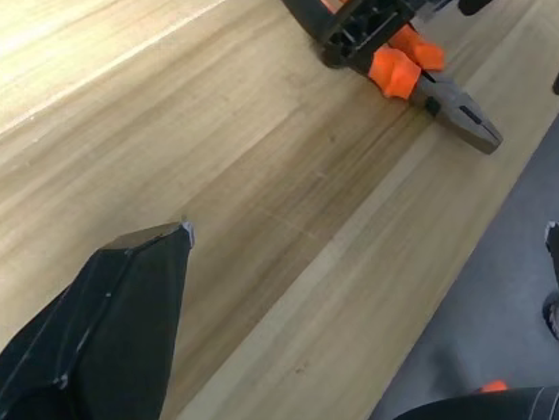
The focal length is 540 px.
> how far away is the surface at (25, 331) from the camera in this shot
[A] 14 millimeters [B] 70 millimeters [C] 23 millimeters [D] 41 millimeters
[B] 70 millimeters
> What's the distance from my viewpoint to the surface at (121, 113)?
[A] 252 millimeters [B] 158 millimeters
[A] 252 millimeters
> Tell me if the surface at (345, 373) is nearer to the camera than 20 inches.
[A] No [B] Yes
[B] Yes
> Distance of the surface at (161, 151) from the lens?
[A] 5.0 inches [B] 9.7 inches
[B] 9.7 inches
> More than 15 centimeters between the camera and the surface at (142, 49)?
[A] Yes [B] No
[A] Yes
